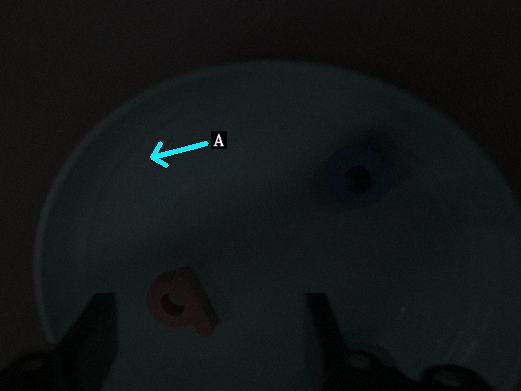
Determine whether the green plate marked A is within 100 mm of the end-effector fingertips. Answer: yep
